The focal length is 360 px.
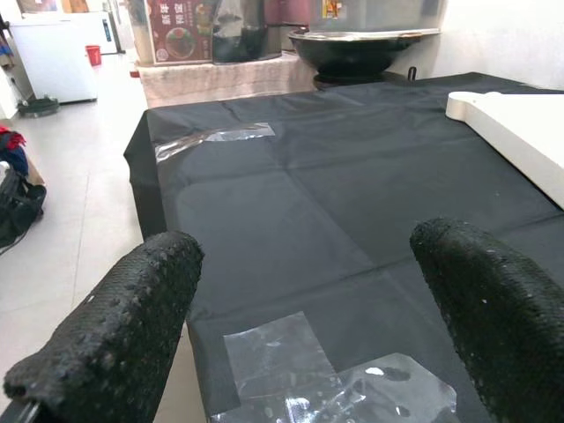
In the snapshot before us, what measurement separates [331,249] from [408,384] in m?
0.127

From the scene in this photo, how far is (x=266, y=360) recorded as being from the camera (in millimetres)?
220

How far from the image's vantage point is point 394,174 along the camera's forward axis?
422 millimetres

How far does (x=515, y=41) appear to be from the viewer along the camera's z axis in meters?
0.822

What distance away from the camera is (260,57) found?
48.04 inches

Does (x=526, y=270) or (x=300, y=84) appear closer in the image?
(x=526, y=270)

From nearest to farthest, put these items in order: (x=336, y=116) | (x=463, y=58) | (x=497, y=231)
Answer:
(x=497, y=231)
(x=336, y=116)
(x=463, y=58)

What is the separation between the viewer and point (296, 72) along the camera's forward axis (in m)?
1.227

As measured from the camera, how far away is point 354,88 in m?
0.791

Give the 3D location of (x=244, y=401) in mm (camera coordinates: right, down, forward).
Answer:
(-22, 107, 199)

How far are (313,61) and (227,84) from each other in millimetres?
307

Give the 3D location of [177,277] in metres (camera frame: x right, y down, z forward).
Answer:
(-0.025, 0.016, 0.085)

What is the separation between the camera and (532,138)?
0.422m

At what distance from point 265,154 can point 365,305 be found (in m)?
0.277

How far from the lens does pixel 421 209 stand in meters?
0.359

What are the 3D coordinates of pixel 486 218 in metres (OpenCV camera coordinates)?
(0.193, 0.009, 0.341)

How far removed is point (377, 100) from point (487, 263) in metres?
0.683

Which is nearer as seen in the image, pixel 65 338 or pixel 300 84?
pixel 65 338

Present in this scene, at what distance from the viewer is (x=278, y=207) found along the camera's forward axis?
36.6 centimetres

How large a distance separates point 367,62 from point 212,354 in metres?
0.939

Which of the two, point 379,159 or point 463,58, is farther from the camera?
point 463,58

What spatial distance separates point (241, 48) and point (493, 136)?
90.3 cm

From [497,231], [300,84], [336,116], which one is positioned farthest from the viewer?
[300,84]
